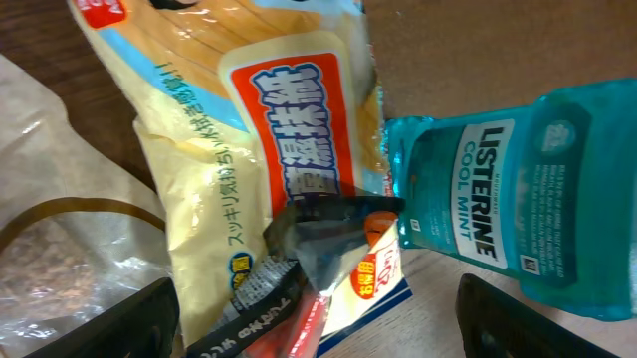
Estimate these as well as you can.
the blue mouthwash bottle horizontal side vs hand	Right.
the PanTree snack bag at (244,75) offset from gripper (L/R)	Left 2.8 cm.
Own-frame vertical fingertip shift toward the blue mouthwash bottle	Up.
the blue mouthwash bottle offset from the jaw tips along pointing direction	3.3 cm.
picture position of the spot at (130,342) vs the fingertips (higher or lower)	Lower.
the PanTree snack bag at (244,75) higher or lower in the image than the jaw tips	Higher.
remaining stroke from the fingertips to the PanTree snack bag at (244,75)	5.9 cm.
